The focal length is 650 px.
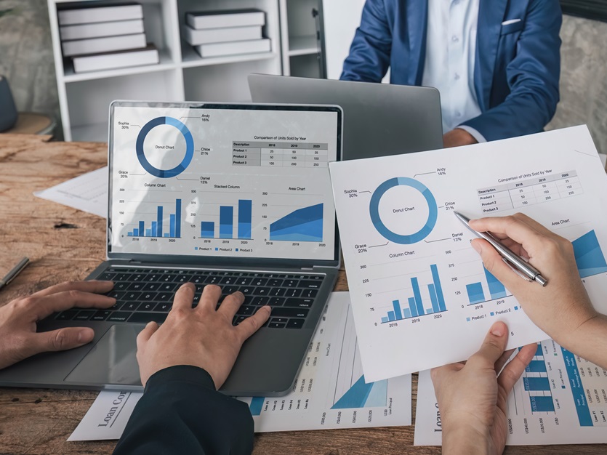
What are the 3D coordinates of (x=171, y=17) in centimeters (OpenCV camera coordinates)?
(-59, -95, 290)

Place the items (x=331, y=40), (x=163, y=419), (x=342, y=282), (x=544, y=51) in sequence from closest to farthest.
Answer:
(x=163, y=419) → (x=342, y=282) → (x=544, y=51) → (x=331, y=40)

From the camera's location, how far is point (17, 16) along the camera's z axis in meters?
2.97

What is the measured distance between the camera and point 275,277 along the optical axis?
3.37ft

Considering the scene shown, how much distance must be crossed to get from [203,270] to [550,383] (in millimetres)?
551

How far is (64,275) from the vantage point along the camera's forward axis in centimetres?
111

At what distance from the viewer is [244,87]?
11.7 ft

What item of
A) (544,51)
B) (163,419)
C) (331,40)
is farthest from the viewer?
(331,40)

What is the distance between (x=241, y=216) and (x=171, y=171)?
5.6 inches

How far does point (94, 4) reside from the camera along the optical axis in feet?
9.68

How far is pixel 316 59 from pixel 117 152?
8.32 feet

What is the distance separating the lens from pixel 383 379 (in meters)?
0.77

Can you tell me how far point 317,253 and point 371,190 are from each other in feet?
0.85

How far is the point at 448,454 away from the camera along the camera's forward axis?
66cm

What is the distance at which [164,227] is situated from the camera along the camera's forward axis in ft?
3.56

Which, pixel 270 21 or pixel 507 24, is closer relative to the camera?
pixel 507 24

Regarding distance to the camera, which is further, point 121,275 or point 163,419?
point 121,275

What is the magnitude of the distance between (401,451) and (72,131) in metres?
2.89

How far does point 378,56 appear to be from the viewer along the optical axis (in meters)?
2.04

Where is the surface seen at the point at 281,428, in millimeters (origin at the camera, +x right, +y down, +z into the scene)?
(-24, 226, 726)

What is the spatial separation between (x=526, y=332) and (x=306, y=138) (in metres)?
0.47

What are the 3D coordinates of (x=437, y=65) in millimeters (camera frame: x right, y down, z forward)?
(420, -509, 2020)

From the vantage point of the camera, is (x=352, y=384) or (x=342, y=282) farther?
(x=342, y=282)
